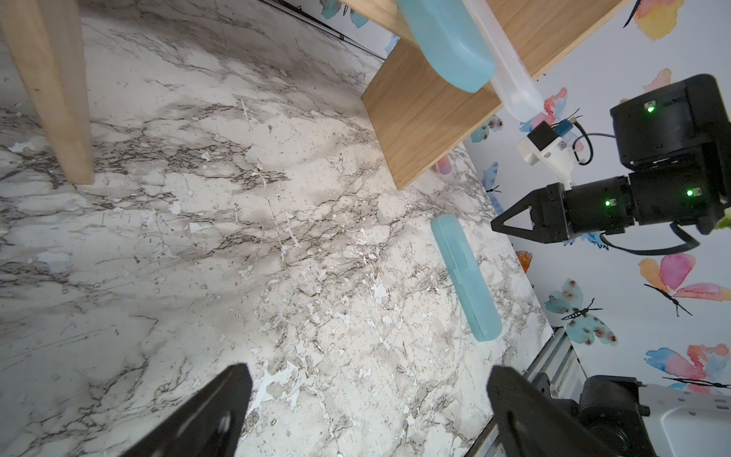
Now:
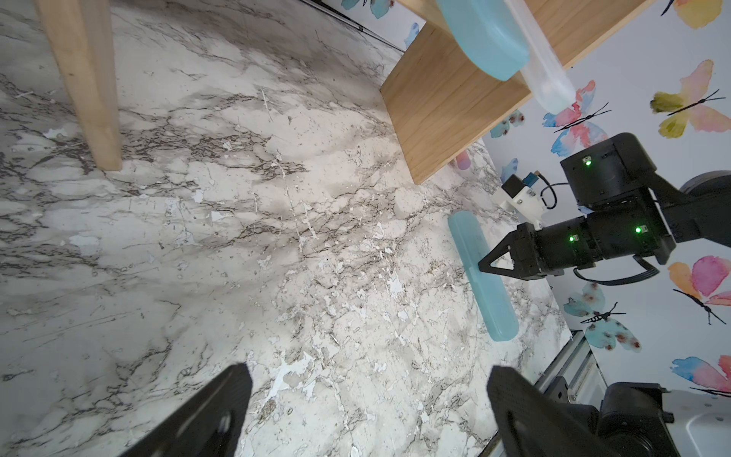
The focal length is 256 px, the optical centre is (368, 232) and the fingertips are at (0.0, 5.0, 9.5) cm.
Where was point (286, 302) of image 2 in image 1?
[269, 311]
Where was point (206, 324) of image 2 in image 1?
[185, 337]
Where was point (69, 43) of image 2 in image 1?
[34, 60]
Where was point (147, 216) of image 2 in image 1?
[121, 229]
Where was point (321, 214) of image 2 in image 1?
[303, 222]
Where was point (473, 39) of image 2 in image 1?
[440, 55]
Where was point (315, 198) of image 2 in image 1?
[297, 206]
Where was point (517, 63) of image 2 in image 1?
[485, 76]
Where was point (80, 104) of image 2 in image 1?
[46, 119]
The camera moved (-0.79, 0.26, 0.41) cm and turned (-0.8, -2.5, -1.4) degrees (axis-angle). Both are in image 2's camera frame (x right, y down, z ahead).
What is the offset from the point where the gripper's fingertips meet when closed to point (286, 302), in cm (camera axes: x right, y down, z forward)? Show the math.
Match in image 1: (269, 311)
Lens distortion: small
Without the rotation = (269, 311) rotated by (0.8, 2.5, 1.4) degrees = (280, 304)
Parallax in x = 280 - 286 = -6 px, too small to triangulate
Depth by eye: about 25.5 cm
Right of the camera: about -8.2 cm
Down from the camera: about 6.5 cm
Offset = (right, down, depth) - fingertips = (-8.2, 6.5, 25.5) - (0.0, 5.0, 9.5) = (-8.2, 1.5, 16.0) cm
Between the fingers? no
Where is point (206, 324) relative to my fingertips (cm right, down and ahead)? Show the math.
Match in image 1: (185, 337)
Lens distortion: small
Without the rotation = (185, 337) rotated by (0.8, 2.5, 1.4) degrees = (200, 326)
Parallax in x = 200 - 206 = -6 px, too small to triangulate
Depth by eye: about 21.2 cm
Right of the camera: about -13.4 cm
Down from the camera: about 7.1 cm
Offset = (right, down, depth) - fingertips = (-13.4, 7.1, 21.2) - (0.0, 5.0, 9.5) = (-13.4, 2.1, 11.7) cm
Between the fingers? no
